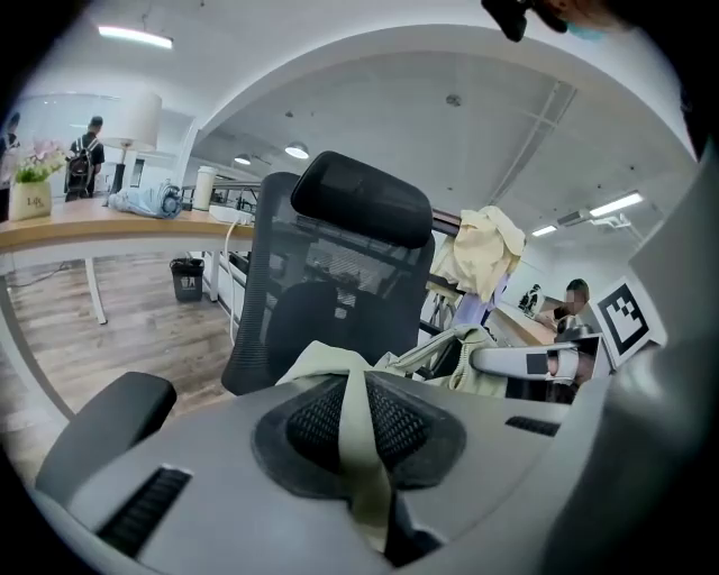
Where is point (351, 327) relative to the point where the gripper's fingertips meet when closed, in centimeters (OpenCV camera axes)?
(-2.1, 3.9, 27.6)

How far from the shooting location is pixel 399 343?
1.385 feet

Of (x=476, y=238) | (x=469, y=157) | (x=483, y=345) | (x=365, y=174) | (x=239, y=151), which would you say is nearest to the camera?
(x=483, y=345)

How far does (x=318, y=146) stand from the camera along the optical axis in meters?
4.167

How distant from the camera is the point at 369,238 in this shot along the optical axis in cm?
43.3

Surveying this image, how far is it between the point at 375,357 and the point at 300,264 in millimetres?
284

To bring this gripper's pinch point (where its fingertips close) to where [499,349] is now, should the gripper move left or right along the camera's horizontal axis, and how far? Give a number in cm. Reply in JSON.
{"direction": "right", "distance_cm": 12.7}

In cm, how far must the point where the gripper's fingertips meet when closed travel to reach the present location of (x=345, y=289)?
28.8

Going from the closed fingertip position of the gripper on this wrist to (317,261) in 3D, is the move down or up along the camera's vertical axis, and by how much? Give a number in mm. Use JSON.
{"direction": "up", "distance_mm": 114}

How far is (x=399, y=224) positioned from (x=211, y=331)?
1.251 m

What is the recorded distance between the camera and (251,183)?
101.3cm

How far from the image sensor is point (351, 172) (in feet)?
1.160

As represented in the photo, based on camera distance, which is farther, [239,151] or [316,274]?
[239,151]

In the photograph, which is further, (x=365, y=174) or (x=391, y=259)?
(x=391, y=259)

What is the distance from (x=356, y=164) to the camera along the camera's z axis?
0.362 metres

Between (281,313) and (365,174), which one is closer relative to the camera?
(281,313)

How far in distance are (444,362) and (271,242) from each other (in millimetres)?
676

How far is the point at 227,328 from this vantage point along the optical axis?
98.3 cm

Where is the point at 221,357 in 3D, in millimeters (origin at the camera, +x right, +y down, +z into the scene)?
(-758, 395, 765)

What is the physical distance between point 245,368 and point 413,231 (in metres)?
0.504

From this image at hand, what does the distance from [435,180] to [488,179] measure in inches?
58.01

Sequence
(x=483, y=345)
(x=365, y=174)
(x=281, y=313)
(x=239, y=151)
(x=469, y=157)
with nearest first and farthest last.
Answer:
(x=483, y=345), (x=281, y=313), (x=365, y=174), (x=469, y=157), (x=239, y=151)

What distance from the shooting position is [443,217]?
50.7 centimetres

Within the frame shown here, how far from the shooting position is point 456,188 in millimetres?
4073

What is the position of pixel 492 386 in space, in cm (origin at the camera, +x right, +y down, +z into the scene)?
(13.6, 9.9, 12.8)

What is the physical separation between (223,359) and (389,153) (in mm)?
5184

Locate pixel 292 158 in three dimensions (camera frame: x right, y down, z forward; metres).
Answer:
(-2.156, -4.353, 4.695)
